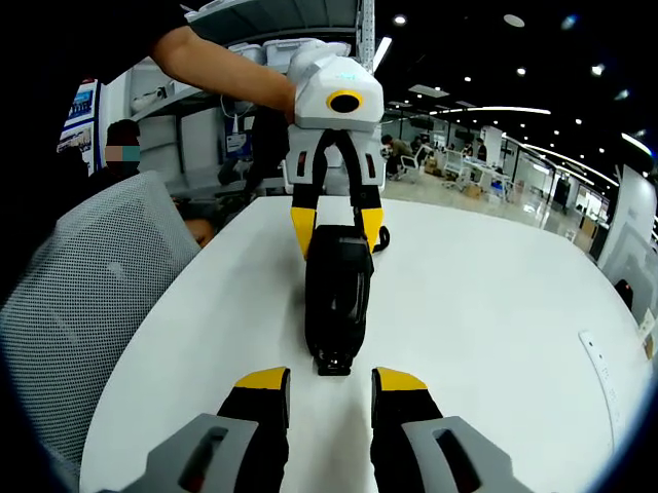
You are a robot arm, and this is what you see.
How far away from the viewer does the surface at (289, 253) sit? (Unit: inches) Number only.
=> 11.6
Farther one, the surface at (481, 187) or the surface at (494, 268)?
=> surface at (481, 187)
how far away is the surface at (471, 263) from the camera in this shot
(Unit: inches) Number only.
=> 11.2
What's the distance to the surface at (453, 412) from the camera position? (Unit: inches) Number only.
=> 4.5
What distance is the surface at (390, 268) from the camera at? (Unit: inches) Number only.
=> 10.4
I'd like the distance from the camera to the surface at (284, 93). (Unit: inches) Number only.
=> 7.6
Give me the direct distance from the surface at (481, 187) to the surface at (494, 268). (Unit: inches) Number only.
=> 175.6
